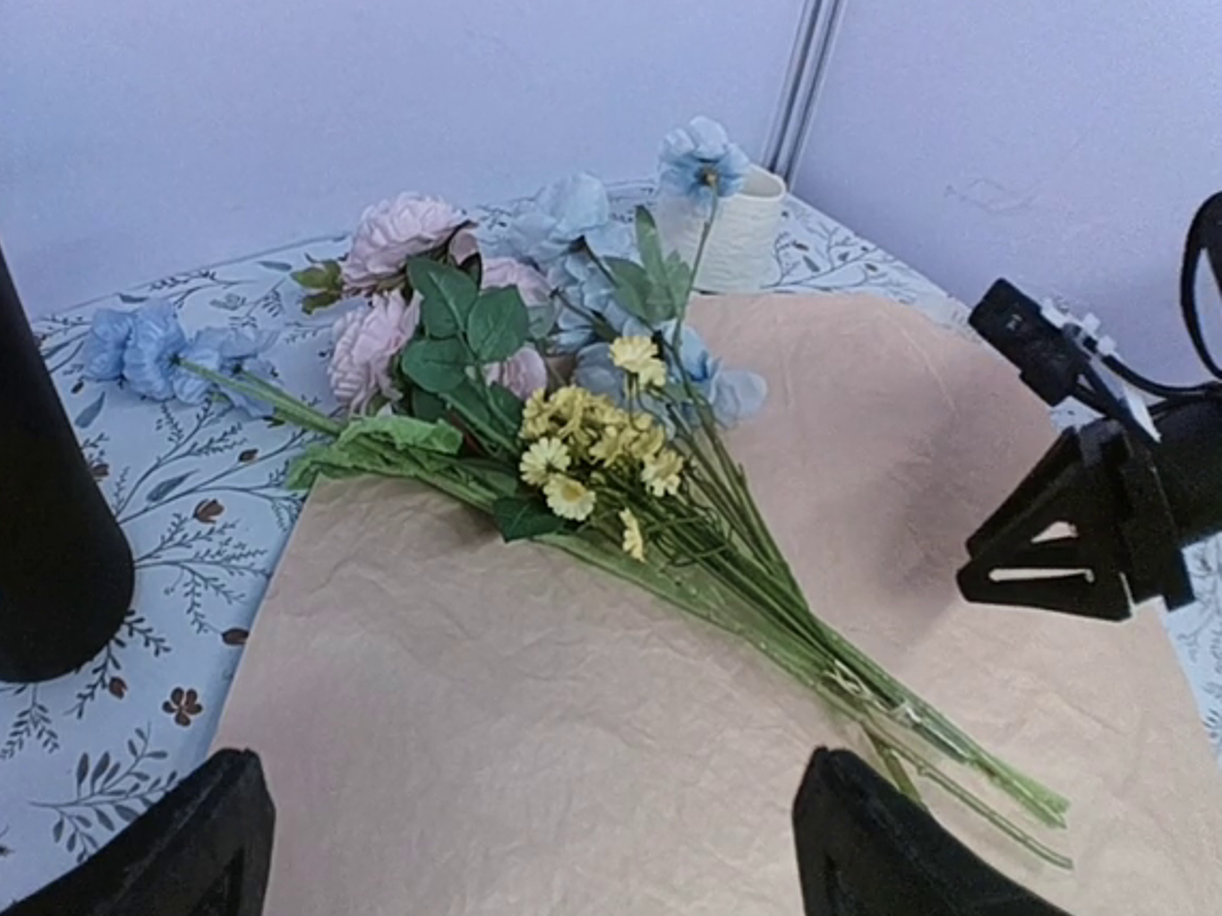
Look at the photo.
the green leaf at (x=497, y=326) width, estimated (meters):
0.031
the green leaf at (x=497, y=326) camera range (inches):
14.2
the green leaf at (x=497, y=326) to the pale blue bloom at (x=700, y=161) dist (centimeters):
18.5
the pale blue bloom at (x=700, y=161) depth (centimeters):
43.2
